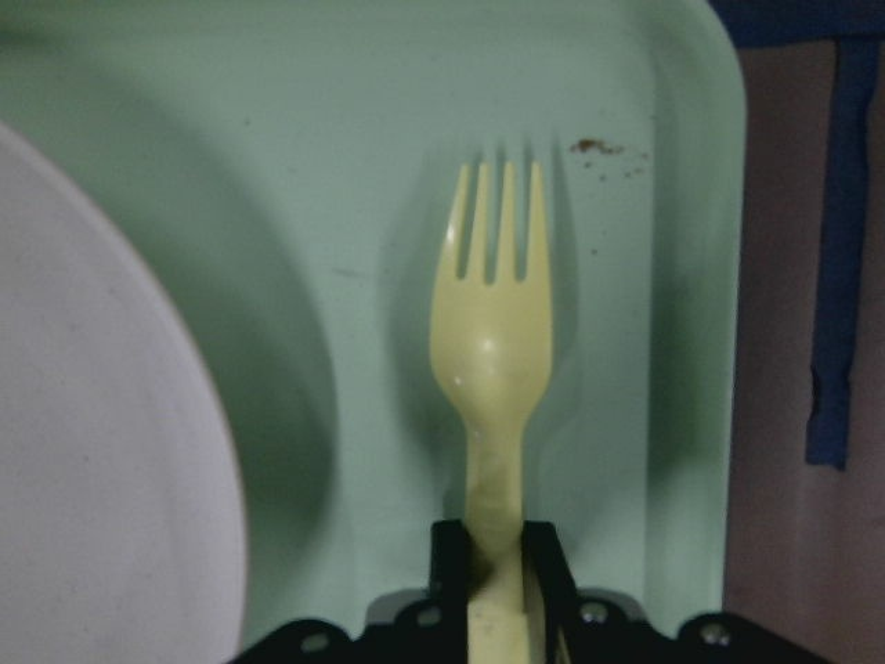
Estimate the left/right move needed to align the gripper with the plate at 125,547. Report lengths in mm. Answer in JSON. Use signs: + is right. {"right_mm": -89}
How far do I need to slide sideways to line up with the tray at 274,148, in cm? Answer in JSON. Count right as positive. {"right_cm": -5.0}
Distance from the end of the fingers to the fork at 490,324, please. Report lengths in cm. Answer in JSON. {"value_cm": 6.4}
